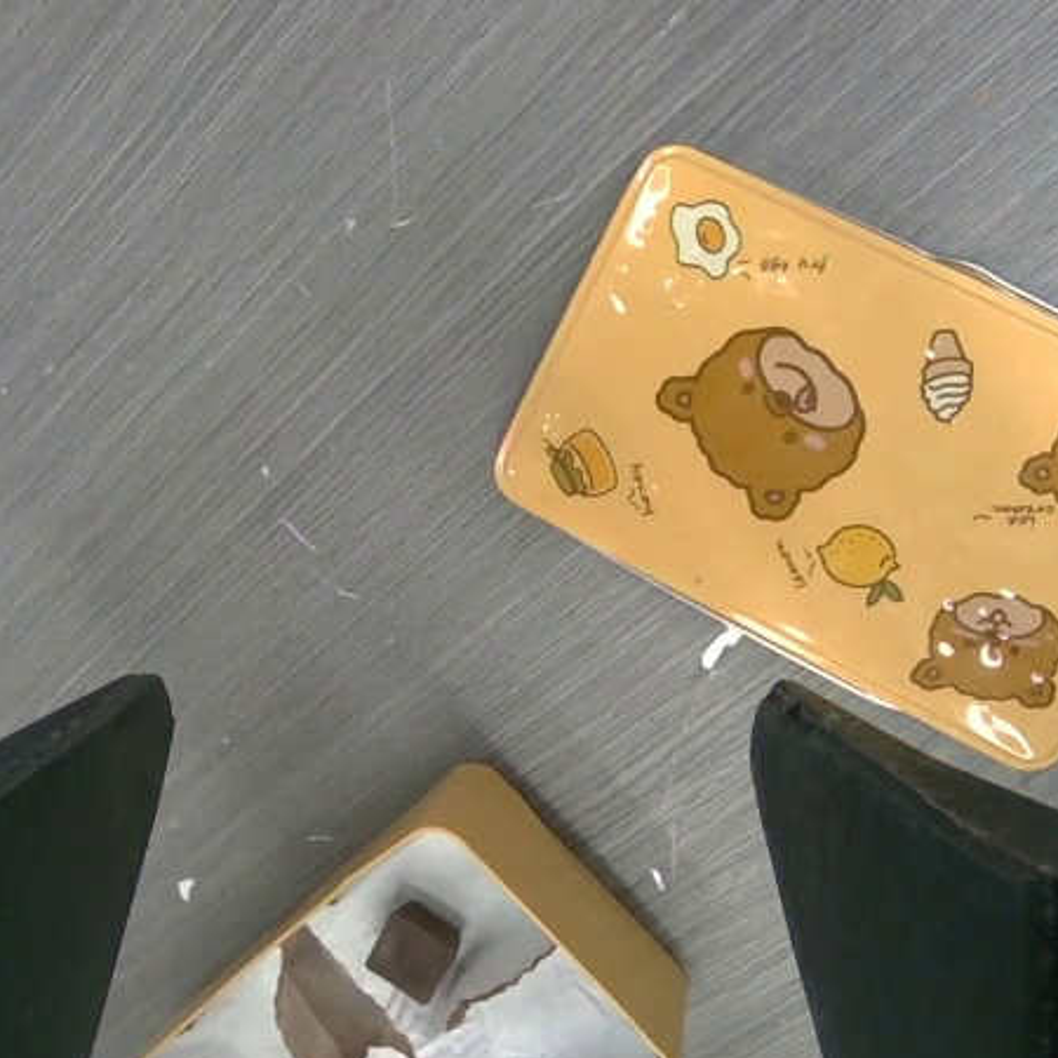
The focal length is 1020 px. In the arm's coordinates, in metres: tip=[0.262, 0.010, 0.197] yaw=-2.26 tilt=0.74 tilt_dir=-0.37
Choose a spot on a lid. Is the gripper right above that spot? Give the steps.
Lid: pixel (840, 436)
Where the gripper would land: (617, 539)
Offset right in the image ≈ 0.063 m
Offset up in the image ≈ 0.032 m
Image right, in the arm's axes = (cos(yaw), sin(yaw)) = (cos(-2.26), sin(-2.26)) = (-0.636, -0.772)
Image up, in the arm's axes = (-sin(yaw), cos(yaw)) = (0.772, -0.636)
Move = offset right × image right + offset up × image up = 0.063 × (-0.636, -0.772) + 0.032 × (0.772, -0.636) = (-0.015, -0.069) m
Target = tip + move = (0.262, 0.010) + (-0.015, -0.069) = (0.247, -0.059) m
Length of the move = √((-0.015)² + (-0.069)²) = 0.071 m
Lined up (within 0.02 m)? 0.071 ≥ 0.02, so no
